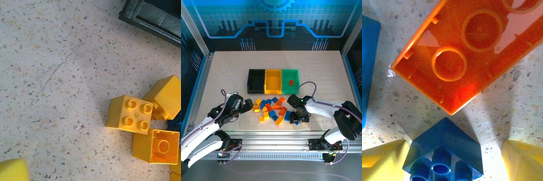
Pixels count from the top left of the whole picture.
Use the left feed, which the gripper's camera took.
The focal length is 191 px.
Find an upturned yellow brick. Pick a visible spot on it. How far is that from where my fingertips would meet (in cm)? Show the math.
Where the fingertips would meet: pixel (121, 169), depth ≈ 9.3 cm
Upturned yellow brick: pixel (156, 146), depth ≈ 18.0 cm
Forward = object depth - fingertip depth = 18.0 - 9.3 = 8.7 cm
Right of the fingertips ≈ 3.5 cm
Down from the fingertips ≈ 1.0 cm
Distance = sqrt(forward^2 + right^2 + down^2) = sqrt(8.7^2 + 3.5^2 + 1.0^2) = 9.4 cm
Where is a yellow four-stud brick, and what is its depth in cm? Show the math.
Location: (129, 114)
Edge pixels: (126, 130), (133, 97)
Span in pixels = sqrt((133 - 126)^2 + (130 - 97)^2) = 34 px
Actual span ≈ 3.1 cm
Distance = focal length * actual span / span in pixels = 191 * 3.1 / 34 = 17.4 cm
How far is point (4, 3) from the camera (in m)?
0.180
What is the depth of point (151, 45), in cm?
23.7
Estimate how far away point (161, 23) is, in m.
0.203
